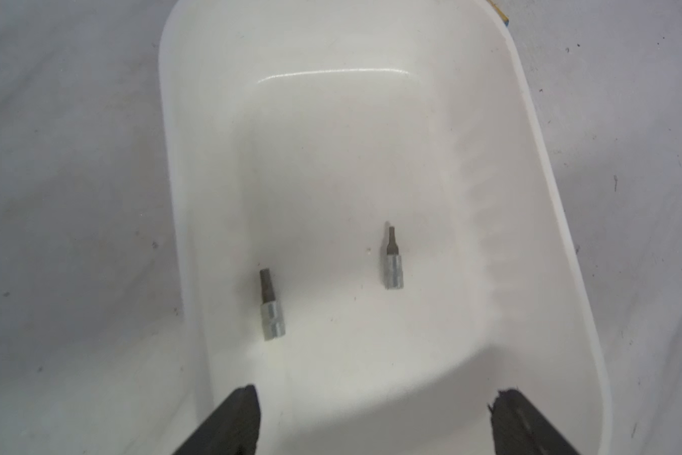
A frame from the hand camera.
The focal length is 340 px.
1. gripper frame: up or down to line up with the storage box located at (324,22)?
up
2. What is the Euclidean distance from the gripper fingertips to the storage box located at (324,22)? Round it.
roughly 17 centimetres
